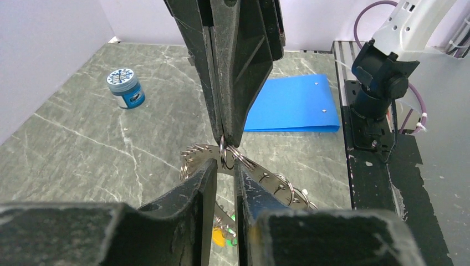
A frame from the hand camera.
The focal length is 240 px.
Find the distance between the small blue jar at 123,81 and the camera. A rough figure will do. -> Looks like 51 centimeters.
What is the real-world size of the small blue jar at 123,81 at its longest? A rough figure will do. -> It's 9 centimeters long.
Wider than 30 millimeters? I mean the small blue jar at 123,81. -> yes
